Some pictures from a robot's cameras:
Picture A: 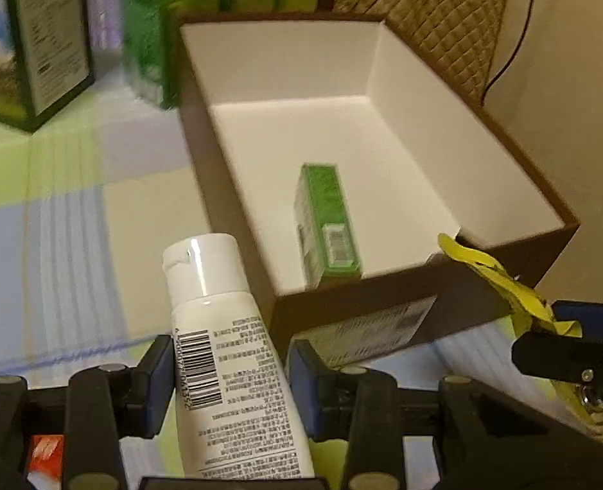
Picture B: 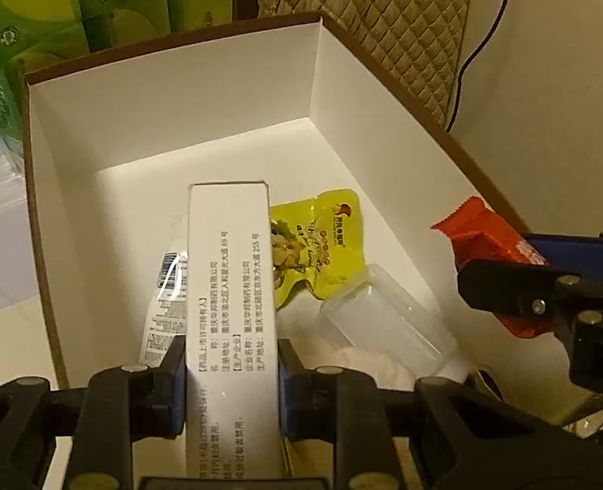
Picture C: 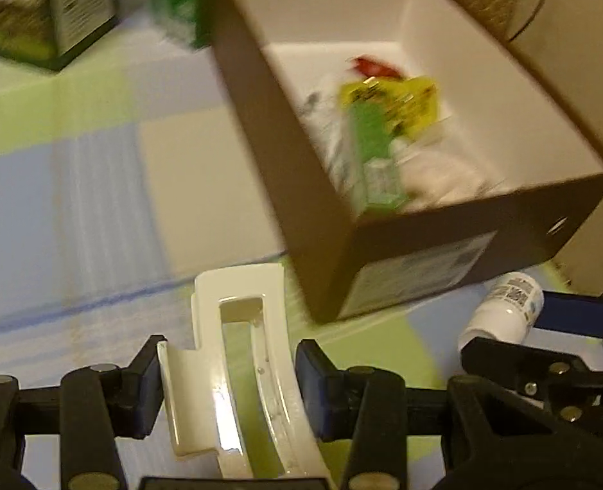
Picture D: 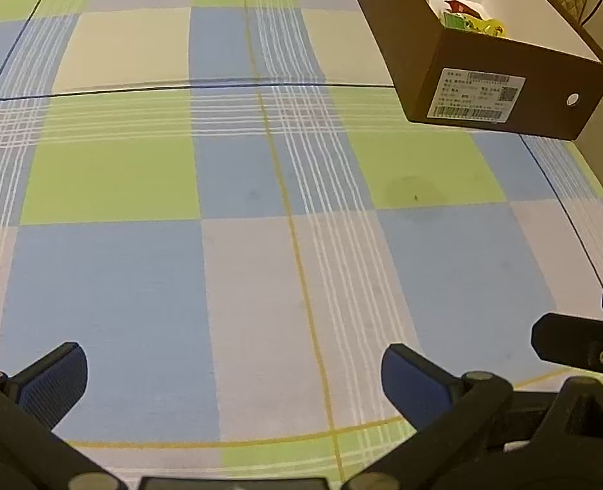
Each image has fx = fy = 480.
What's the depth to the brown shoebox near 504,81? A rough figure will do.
About 45 centimeters.

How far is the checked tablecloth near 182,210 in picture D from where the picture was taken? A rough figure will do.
About 37 centimeters.

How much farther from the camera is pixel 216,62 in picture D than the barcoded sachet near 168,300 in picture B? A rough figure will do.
18 centimeters.

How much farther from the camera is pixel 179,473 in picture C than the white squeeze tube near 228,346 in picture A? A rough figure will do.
10 centimeters.

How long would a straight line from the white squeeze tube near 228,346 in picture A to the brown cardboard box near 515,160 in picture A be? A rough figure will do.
About 33 centimeters.

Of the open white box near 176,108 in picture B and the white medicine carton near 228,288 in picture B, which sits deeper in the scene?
The open white box.

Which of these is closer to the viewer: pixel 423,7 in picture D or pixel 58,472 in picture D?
Pixel 58,472 in picture D.

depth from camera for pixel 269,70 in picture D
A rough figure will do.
About 50 centimeters.

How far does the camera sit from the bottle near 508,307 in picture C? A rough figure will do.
About 19 centimeters.

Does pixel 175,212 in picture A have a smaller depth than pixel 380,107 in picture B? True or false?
False.

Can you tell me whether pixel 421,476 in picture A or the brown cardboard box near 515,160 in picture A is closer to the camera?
Pixel 421,476 in picture A.

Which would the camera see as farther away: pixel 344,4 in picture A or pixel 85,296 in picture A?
Pixel 344,4 in picture A.

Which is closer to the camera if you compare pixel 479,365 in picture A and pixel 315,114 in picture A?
Pixel 479,365 in picture A.

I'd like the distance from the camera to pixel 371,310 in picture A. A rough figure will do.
About 29 centimeters.

